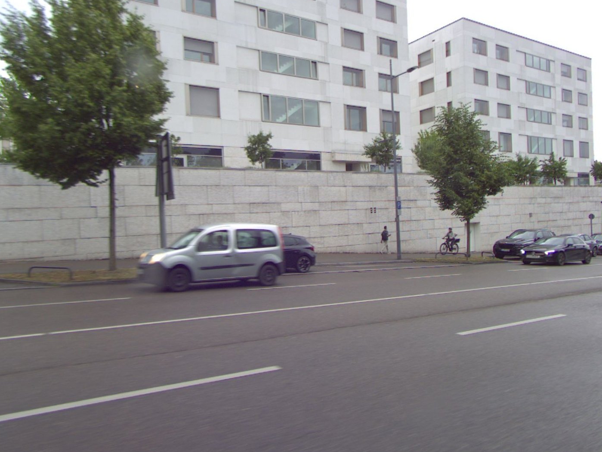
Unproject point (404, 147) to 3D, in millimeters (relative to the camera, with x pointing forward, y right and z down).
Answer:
(37728, 8942, -6623)

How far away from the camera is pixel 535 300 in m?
9.38

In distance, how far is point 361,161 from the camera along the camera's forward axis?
29.2 metres

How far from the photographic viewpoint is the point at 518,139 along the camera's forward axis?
48.1 metres

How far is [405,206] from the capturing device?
30.7m

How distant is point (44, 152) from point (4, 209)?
25.0 feet

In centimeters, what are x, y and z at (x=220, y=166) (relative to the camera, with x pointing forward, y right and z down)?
(2255, -433, -304)

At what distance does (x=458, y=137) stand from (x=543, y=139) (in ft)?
116

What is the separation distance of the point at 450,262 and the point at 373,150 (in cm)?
1145

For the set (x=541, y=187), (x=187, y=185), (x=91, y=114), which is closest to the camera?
(x=91, y=114)

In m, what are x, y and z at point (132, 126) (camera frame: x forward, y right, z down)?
(12.29, -5.04, -2.85)

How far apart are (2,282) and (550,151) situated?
47293 millimetres

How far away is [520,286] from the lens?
1208 cm

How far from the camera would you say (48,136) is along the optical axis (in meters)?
11.1

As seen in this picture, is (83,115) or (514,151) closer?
(83,115)

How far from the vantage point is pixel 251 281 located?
13.0m

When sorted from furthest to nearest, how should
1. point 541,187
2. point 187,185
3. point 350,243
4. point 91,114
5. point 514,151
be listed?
1. point 514,151
2. point 541,187
3. point 350,243
4. point 187,185
5. point 91,114

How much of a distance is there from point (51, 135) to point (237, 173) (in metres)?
12.4

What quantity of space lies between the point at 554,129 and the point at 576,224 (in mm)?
13337

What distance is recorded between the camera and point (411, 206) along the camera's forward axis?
31.0m

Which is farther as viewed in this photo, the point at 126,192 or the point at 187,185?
the point at 187,185

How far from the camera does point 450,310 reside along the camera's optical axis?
26.8ft

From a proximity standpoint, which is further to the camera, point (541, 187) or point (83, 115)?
point (541, 187)
